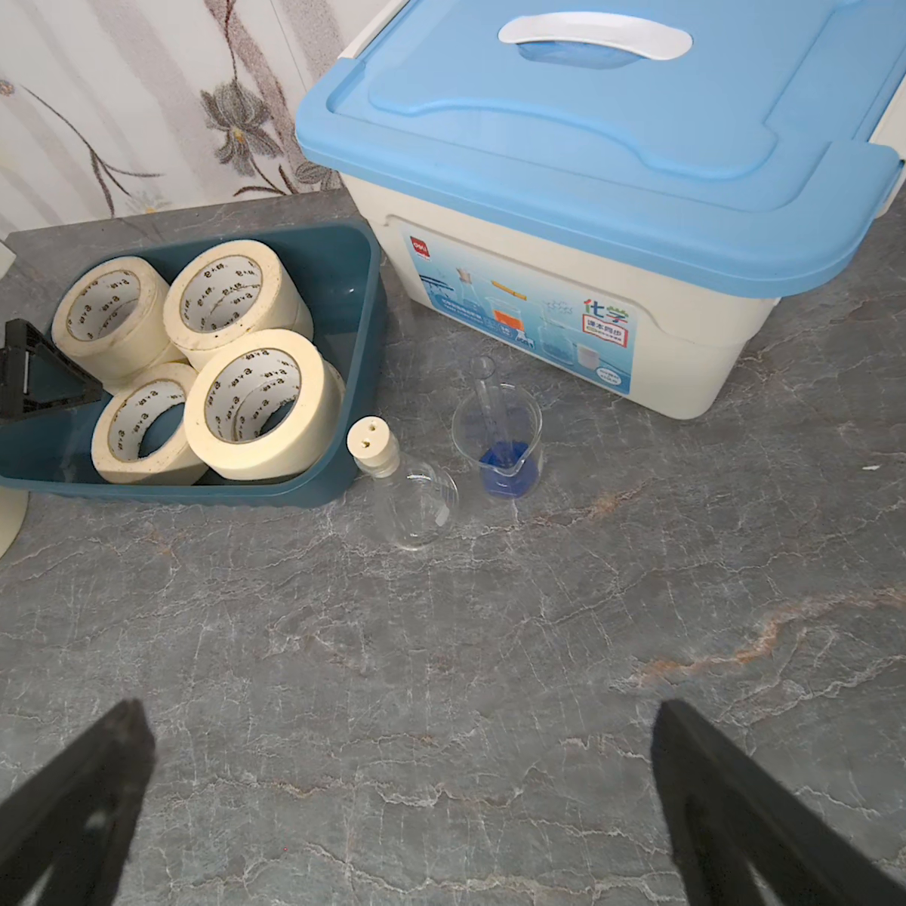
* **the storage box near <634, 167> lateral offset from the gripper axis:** 11 cm to the right
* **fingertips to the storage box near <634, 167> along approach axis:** 21 cm
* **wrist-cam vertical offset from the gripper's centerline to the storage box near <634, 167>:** 9 cm up
